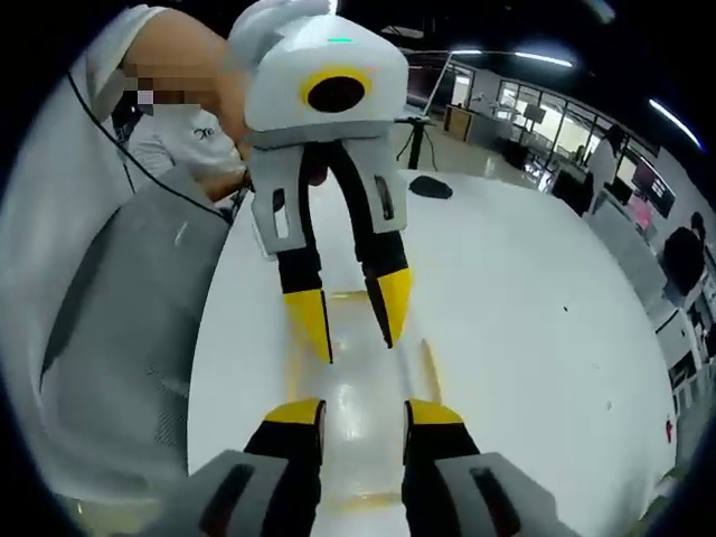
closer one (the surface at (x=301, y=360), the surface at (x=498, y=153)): the surface at (x=301, y=360)
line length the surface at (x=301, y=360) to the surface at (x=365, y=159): 210 mm
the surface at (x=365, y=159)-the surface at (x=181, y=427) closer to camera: the surface at (x=365, y=159)
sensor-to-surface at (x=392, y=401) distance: 222 mm
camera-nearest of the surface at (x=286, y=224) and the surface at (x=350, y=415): the surface at (x=286, y=224)
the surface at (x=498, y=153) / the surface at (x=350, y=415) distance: 5222 mm
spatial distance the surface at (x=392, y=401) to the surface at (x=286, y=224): 198 mm
